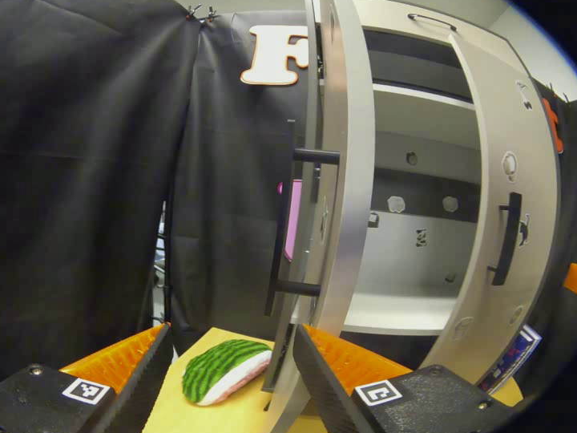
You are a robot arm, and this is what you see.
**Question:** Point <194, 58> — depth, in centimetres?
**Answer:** 72.8

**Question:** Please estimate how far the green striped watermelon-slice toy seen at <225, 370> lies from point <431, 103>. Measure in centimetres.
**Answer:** 78.3

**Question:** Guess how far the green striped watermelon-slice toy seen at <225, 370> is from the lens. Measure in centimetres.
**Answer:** 49.4

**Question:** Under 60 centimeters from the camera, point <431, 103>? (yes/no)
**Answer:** Yes

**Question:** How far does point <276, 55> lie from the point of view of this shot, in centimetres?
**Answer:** 70.5

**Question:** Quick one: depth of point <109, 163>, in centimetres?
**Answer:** 47.5

